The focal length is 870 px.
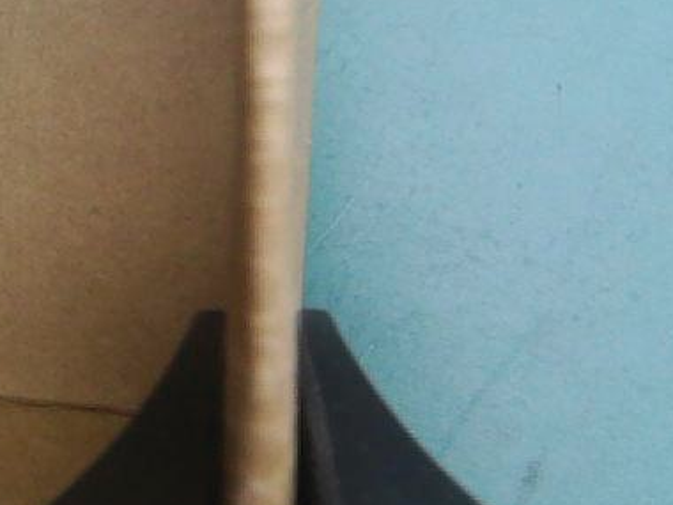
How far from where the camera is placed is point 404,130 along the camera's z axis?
348 mm

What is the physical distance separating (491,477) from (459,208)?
0.325 feet

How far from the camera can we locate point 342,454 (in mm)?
87

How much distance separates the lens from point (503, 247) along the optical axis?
1.139 feet

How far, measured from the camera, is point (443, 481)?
0.084m

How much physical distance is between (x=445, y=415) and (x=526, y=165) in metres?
0.100

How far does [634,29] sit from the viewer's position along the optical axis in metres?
0.356

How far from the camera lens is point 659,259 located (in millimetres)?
350

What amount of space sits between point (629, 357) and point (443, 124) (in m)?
0.110

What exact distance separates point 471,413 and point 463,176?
0.292ft

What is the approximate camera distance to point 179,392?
0.096 m

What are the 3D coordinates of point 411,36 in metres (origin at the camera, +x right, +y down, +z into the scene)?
(0.031, -0.087, 0.350)

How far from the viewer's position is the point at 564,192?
1.148 feet

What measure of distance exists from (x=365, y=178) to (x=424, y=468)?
265mm

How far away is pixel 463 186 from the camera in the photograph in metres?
0.348

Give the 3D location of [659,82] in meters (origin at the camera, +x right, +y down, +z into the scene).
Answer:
(0.127, -0.068, 0.355)

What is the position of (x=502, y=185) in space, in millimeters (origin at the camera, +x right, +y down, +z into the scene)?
(64, -27, 349)

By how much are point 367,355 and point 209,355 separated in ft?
0.787
